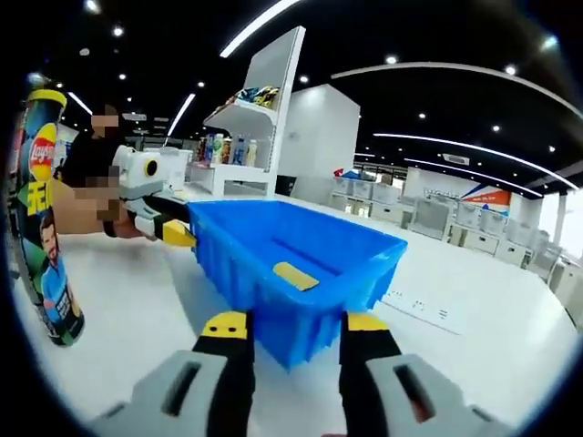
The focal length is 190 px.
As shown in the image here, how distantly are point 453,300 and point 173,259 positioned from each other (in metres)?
0.468

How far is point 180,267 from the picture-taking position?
0.793ft

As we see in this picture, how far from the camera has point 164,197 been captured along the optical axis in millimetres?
244

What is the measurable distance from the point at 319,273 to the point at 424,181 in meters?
7.002

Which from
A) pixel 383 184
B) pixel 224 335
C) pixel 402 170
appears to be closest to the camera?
pixel 224 335

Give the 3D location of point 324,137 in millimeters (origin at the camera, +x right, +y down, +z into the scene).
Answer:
(359, -1237, 2744)

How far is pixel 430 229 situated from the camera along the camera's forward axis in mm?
1681

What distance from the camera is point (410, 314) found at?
0.204 meters

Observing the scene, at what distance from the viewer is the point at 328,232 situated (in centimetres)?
24.3

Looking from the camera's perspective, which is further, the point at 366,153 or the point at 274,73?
the point at 366,153

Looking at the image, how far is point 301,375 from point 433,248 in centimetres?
60.7

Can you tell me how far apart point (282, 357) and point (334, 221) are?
17.3cm

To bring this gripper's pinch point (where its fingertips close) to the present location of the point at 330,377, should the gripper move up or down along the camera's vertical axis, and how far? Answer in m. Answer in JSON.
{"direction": "down", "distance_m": 0.075}

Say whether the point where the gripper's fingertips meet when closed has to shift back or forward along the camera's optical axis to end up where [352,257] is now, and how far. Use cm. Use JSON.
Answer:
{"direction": "forward", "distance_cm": 9.4}

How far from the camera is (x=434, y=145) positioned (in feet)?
13.791

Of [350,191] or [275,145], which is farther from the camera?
[350,191]

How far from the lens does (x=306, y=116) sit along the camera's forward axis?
9.122 feet

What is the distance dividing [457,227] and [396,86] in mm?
2558

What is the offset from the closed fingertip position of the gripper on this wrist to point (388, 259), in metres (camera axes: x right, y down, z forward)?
(0.055, -0.024, 0.005)

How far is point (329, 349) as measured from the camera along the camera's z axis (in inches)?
5.86

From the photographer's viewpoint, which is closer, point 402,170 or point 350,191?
point 350,191

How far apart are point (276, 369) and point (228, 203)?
214 mm

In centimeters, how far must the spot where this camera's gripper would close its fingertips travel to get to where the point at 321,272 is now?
10.9

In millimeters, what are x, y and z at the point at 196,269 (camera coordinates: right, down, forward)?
(-154, 75, 245)

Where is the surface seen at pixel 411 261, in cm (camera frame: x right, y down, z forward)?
(26.2, 10.2, 39.6)

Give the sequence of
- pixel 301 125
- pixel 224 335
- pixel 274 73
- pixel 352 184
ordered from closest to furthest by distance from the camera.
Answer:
1. pixel 224 335
2. pixel 274 73
3. pixel 352 184
4. pixel 301 125

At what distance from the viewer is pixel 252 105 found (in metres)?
0.910
